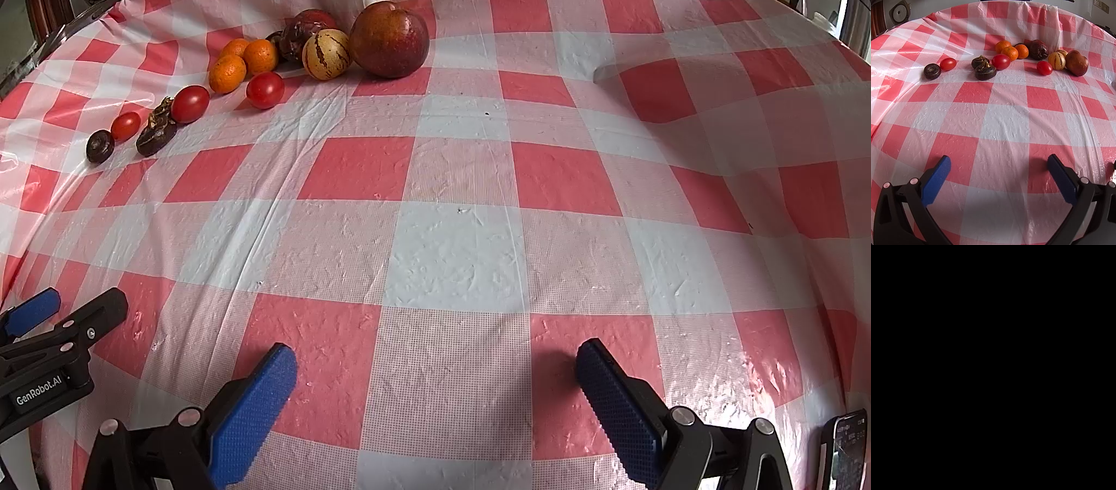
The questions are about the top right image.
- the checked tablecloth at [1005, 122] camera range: 145 millimetres.
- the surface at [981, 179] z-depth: 104 millimetres.
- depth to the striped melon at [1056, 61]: 211 millimetres.
